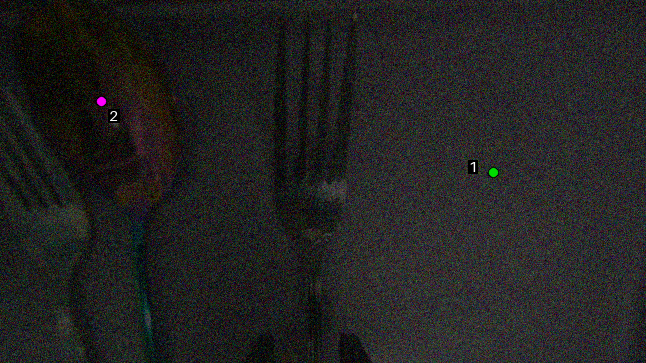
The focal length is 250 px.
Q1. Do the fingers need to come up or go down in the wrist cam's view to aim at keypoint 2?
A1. up

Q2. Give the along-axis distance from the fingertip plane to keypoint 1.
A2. approx. 3.7 cm

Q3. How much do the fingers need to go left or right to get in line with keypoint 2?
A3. left 5.4 cm

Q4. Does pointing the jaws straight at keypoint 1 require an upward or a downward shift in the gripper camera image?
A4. up

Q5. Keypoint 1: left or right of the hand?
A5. right

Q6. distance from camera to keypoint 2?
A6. approx. 6.7 cm

